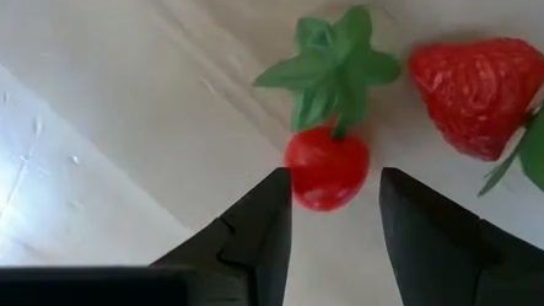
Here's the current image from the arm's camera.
When the strawberry at <483, 95> and the small tomato at <327, 167> are slid together sideways, which edge of the strawberry at <483, 95> makes contact, left or right?
Answer: Left
Scanning the image left to right, which of the small tomato at <327, 167> or the strawberry at <483, 95> would the arm reach last?
Answer: The strawberry
